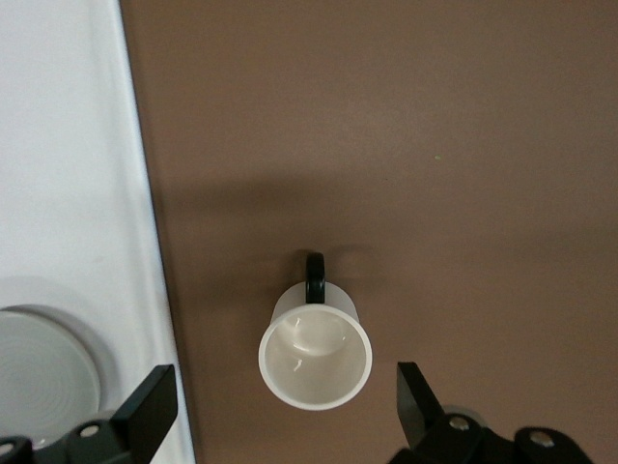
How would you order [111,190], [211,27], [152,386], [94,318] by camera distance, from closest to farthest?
[152,386] → [211,27] → [111,190] → [94,318]

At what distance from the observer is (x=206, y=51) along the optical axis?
13.77 inches

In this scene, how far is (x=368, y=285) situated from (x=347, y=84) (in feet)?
0.66

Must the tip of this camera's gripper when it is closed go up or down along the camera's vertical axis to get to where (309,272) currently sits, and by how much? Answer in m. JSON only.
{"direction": "up", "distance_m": 0.026}

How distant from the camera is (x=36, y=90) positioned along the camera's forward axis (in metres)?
0.36

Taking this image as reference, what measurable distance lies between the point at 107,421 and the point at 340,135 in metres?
0.31

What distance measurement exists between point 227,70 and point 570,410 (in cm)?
50.9

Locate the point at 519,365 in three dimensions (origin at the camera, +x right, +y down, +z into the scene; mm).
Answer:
(225, 143, 401)

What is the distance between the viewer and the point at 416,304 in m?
0.39

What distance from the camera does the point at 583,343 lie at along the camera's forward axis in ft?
1.29

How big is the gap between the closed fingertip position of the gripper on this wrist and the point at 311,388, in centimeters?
20.2

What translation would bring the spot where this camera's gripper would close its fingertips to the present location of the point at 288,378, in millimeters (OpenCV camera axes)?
(-11, 77, 189)

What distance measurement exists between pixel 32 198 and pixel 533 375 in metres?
0.56

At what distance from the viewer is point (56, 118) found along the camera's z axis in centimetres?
36.4

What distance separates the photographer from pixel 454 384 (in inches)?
16.04

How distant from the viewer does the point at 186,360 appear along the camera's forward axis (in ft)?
1.34

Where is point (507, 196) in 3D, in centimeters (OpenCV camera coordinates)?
(19.4, -3.6, 36.8)

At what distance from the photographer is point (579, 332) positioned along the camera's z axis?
0.39m

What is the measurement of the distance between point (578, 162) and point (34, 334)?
58.8cm

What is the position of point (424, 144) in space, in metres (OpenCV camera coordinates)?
(0.109, -0.086, 0.361)

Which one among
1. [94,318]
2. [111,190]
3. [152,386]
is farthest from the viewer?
[94,318]

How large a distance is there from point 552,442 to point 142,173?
0.38m

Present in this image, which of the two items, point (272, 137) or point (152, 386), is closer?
point (152, 386)

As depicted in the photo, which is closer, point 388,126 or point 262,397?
point 388,126

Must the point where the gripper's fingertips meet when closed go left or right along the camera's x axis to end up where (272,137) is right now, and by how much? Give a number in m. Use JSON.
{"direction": "left", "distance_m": 0.027}

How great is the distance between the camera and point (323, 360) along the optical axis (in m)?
0.39

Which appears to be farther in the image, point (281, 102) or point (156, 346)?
point (156, 346)
